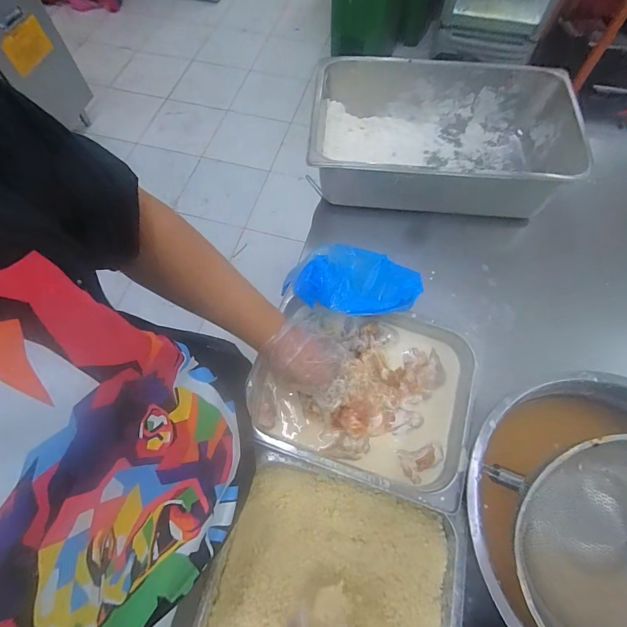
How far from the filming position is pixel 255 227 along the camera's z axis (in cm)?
179.9

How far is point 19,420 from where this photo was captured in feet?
0.53

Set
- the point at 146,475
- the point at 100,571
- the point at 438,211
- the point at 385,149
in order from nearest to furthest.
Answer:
the point at 100,571, the point at 146,475, the point at 438,211, the point at 385,149

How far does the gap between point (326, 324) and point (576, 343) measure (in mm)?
463

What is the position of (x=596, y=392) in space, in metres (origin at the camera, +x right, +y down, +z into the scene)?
(0.410, 0.115, 0.513)

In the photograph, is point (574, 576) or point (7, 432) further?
point (574, 576)

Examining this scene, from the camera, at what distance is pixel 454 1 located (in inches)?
71.16

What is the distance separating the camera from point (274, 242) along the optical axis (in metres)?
1.77

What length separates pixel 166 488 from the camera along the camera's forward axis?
272 mm

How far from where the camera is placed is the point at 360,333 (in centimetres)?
60.0

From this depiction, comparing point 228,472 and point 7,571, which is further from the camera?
point 228,472

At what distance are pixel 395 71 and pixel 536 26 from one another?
172.0 centimetres

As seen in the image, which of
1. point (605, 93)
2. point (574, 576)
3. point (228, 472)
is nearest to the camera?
point (228, 472)

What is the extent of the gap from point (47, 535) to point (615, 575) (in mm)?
633

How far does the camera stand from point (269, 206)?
183.9cm

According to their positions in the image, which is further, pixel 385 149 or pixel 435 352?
pixel 385 149

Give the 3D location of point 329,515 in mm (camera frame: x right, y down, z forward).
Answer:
(23, 288, 503)

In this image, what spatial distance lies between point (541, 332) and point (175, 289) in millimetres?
645

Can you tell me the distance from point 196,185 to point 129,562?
1950 mm

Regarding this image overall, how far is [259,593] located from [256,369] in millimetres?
295

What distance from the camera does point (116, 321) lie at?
230 mm

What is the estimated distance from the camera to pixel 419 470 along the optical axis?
0.51m

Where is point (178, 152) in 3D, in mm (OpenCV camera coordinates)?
(-768, -916, 2014)
